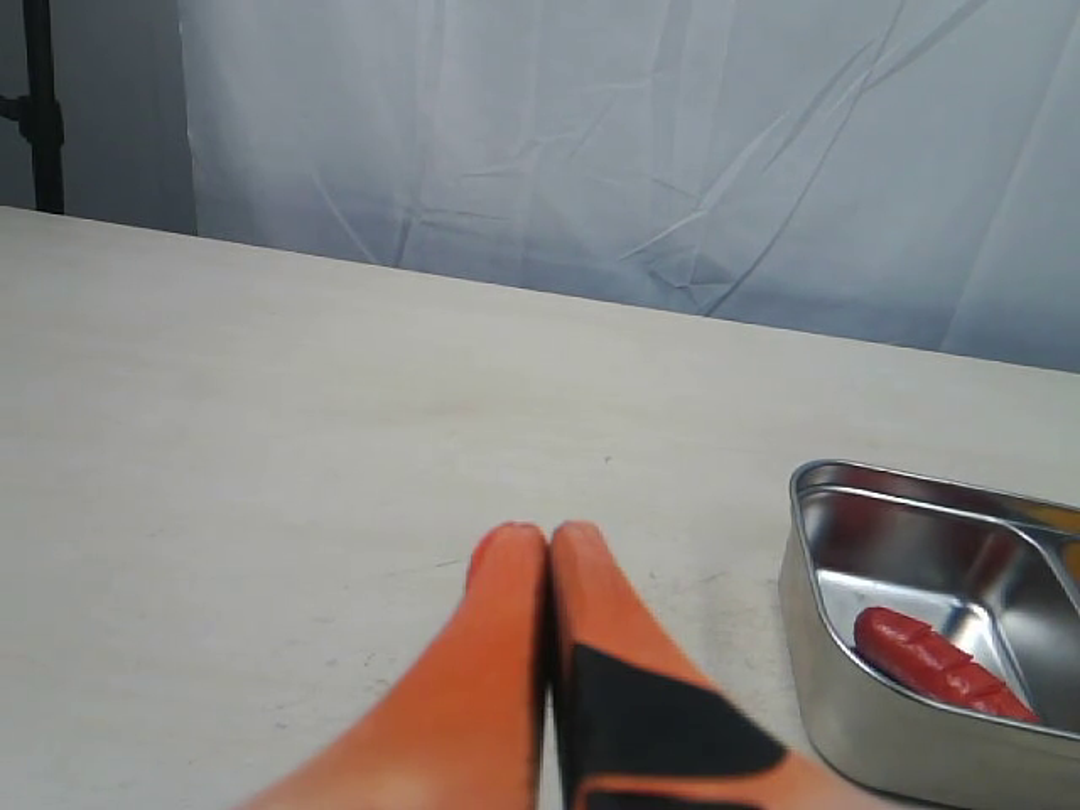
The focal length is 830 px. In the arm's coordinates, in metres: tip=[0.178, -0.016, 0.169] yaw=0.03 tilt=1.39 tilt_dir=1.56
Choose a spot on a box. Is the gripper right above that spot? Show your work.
Box: at (809, 583)
Spot straight below the gripper: below the picture
Gap right in the picture ≈ 0.143 m
Gap up in the picture ≈ 0.165 m
Picture right, in the arm's axes = (cos(yaw), sin(yaw)) = (cos(0.03), sin(0.03)) = (1.000, 0.030)
Picture up, in the arm's axes = (-sin(yaw), cos(yaw)) = (-0.030, 1.000)
Move = gap right * picture right + gap up * picture up = 0.143 * (1.000, 0.030) + 0.165 * (-0.030, 1.000) = (0.138, 0.169) m
Goal = tip + move = (0.178, -0.016) + (0.138, 0.169) = (0.316, 0.153) m
Distance to move = sqrt(0.138^2 + 0.169^2) = 0.218 m
Lined up (within 0.02 m)? 0.218 >= 0.02, so no
